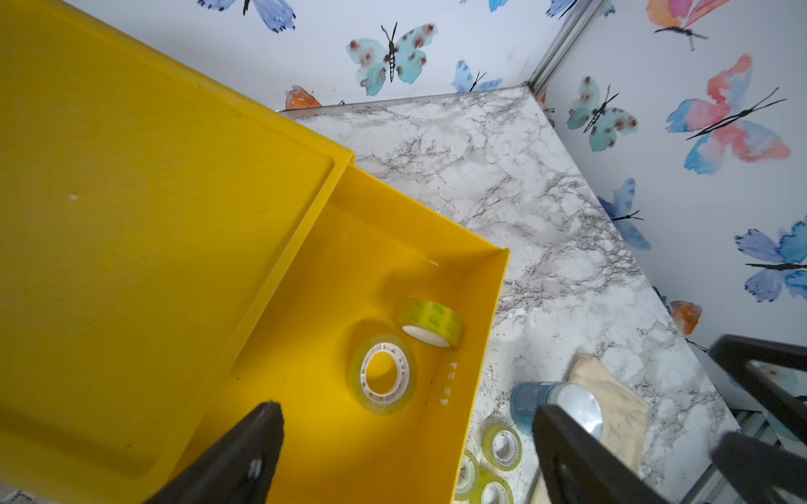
Give the along-axis distance from the fingertip plane to the open yellow drawer seen at x=488, y=313. Give it in centimeters.

About 8.5 cm, forward only.

Check the distance from my fingertips to the tipped yellow-green roll seen at x=430, y=322. Give it in centimeters.

Roughly 9.3 cm.

Tell the distance of the fingers tips to the flat yellow-green roll seen at x=382, y=372. Give it in centimeters.

Approximately 10.7 cm.

